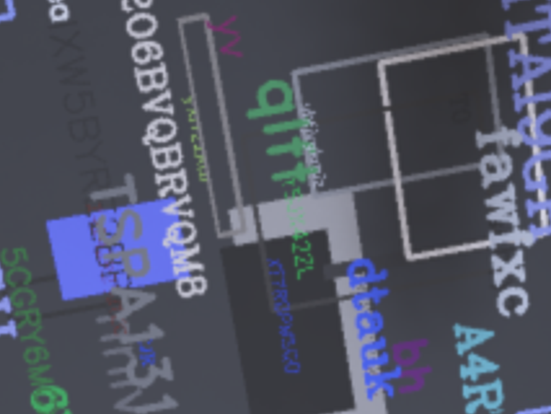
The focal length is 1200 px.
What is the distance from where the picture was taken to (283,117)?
188 mm

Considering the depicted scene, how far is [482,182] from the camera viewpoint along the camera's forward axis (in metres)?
0.193

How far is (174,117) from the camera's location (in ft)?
0.612

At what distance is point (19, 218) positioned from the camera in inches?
7.37

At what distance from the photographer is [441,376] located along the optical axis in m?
0.198

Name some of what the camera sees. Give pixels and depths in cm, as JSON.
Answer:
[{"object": "book", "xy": [177, 128], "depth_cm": 18.7}]

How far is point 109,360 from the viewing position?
19.3 cm

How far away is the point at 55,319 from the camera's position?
0.191m
